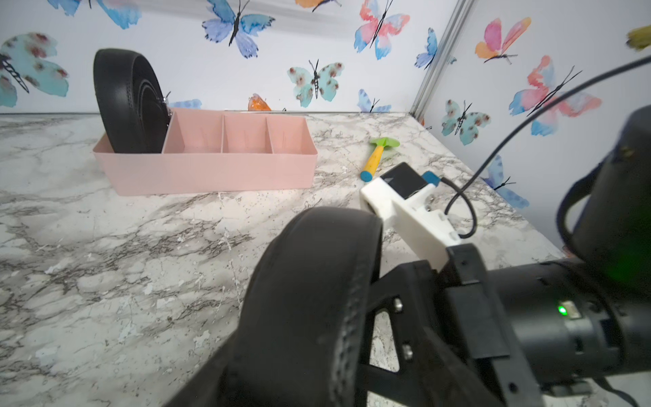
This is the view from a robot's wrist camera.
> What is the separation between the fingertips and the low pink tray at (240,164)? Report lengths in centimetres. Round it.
30cm
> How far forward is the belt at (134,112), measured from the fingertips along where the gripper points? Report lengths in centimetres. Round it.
22cm
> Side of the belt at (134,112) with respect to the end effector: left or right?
left
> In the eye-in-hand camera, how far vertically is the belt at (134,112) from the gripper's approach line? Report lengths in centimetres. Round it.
6cm up
